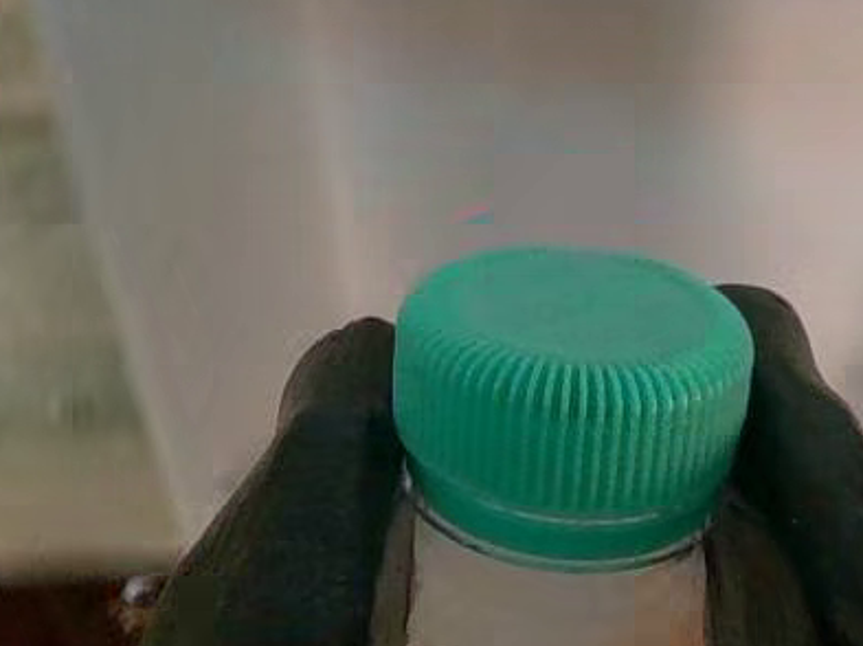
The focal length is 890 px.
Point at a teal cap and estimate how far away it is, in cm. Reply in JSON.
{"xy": [572, 398], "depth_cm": 6.6}
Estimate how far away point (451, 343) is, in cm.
7.1
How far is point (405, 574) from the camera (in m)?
0.071
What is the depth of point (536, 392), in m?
0.066
